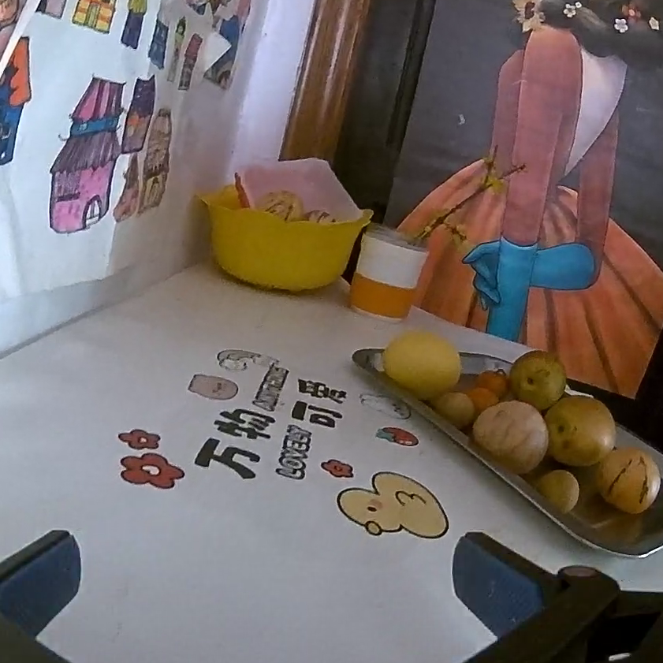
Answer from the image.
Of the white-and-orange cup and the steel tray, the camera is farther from the white-and-orange cup.
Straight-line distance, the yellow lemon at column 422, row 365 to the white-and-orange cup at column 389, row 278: 262 mm.
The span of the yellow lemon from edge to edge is 62 mm.
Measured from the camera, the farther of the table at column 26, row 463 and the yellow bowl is the yellow bowl.
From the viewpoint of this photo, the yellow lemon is 431 mm away.
